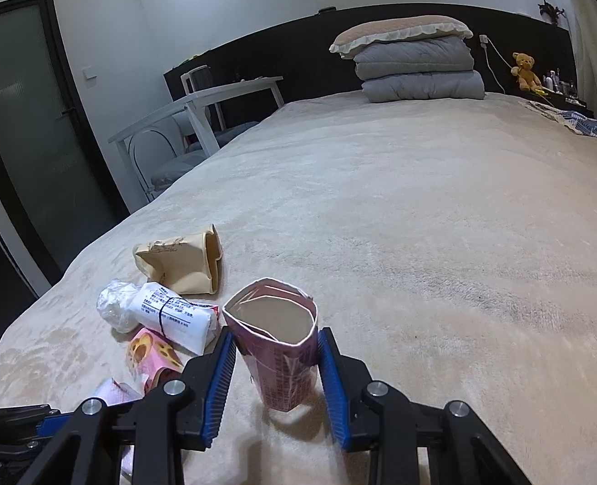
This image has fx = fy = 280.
- closest to lens, pixel <425, 397> or pixel <218, 78>: pixel <425, 397>
- closest to lens, pixel <382, 290> or pixel <54, 296>: pixel <382, 290>
- closest to lens, pixel <267, 37> or pixel <210, 281>: pixel <210, 281>
- distance camera to pixel <311, 48>: 1466mm
- pixel <54, 296> / pixel <218, 78> distance: 1917mm
- Distance (pixel <382, 290>, pixel <267, 37>): 1914mm
